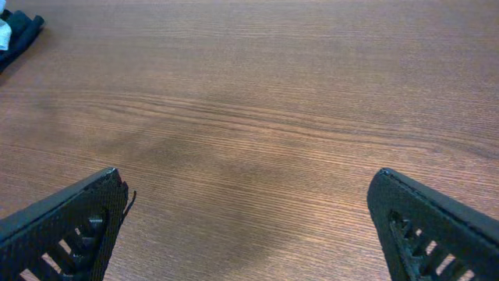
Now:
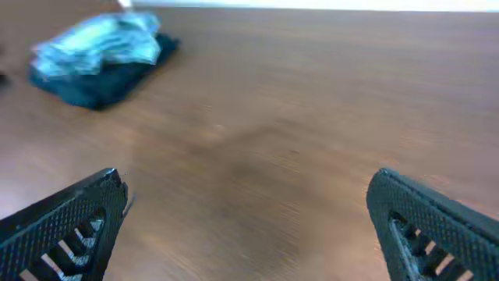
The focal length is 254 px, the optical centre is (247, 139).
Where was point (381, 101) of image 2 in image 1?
[275, 66]
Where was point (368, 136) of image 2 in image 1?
[264, 100]
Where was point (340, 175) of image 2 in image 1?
[241, 140]
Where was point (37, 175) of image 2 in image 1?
out of view
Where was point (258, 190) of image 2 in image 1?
[161, 171]
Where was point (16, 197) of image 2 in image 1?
out of view
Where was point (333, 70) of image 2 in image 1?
[229, 40]
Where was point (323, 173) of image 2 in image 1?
[225, 142]
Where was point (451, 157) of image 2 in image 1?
[333, 107]
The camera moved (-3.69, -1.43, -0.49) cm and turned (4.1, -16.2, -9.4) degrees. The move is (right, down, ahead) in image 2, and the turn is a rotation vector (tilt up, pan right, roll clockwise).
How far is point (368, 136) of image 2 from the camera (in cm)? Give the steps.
Same point in image 1: (264, 100)
Lens distortion: small
With the camera's turn undone = (264, 100) rotated by (-4.1, 16.2, 9.4) degrees = (344, 126)
Shift in x = 344 - 368 = -24 px
Pixels from centre = 344 - 247 = 97 px
Depth = (focal length × move right - pixels from centre × move ahead) / shift = (254 × (-3.69) - 97 × (-0.49)) / (-24) = (-937.26 - (-47.53)) / (-24) = -889.73 / (-24) = 37.1 cm
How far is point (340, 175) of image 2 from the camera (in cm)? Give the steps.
Same point in image 1: (241, 140)
Lens distortion: small
With the camera's turn undone = (241, 140) rotated by (-4.1, 16.2, 9.4) degrees = (312, 164)
Shift in x = 312 - 340 = -28 px
Pixels from centre = 312 - 247 = 65 px
Depth = (focal length × move right - pixels from centre × move ahead) / shift = (254 × (-3.69) - 65 × (-0.49)) / (-28) = (-937.26 - (-31.85)) / (-28) = -905.41 / (-28) = 32.3 cm
